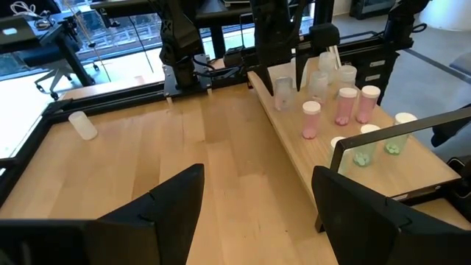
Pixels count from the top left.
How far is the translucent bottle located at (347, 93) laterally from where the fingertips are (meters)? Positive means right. 0.164
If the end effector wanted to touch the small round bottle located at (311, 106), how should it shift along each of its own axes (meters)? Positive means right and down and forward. 0.104, 0.029, 0.266
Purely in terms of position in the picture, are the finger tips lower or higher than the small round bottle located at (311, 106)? Lower.
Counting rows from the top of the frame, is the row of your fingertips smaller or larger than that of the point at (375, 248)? Smaller.
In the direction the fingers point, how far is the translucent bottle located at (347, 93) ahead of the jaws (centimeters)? 28.1
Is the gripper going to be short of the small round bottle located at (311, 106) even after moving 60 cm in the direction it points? Nope.
